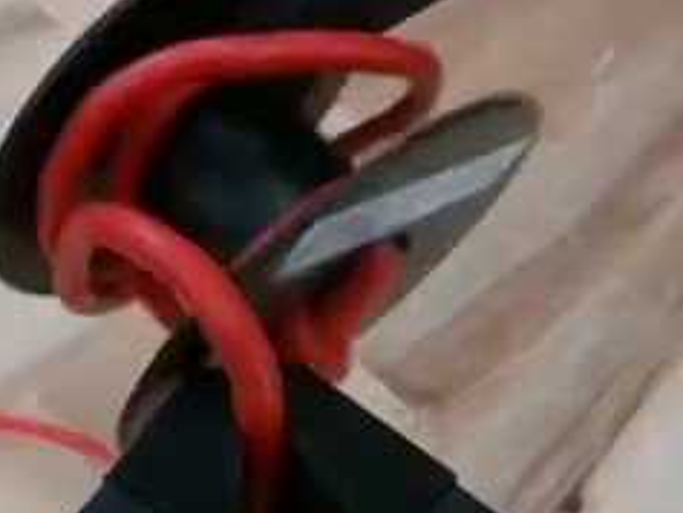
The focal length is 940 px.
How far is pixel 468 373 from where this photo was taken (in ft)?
0.98

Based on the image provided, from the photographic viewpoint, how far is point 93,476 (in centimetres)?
24.1

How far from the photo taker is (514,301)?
324 mm

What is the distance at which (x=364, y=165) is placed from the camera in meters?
0.11

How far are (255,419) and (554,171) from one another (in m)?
0.29

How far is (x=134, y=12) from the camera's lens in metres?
0.11

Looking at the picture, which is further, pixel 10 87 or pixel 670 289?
pixel 670 289

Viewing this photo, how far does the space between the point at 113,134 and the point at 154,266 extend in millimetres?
21

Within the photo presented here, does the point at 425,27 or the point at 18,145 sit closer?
the point at 18,145

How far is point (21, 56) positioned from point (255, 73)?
23.9 centimetres

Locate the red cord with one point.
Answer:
(203,298)

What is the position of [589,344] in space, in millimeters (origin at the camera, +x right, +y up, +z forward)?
(76, -28, 323)

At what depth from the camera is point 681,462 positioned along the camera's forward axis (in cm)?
30.6

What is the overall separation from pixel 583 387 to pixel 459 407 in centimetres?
4.4

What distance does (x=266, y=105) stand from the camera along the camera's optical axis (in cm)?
11.6

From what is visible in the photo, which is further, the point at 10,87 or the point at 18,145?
the point at 10,87

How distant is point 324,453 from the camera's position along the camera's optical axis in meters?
0.08

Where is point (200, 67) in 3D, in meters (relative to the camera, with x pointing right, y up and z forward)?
(-0.017, 0.022, 0.108)
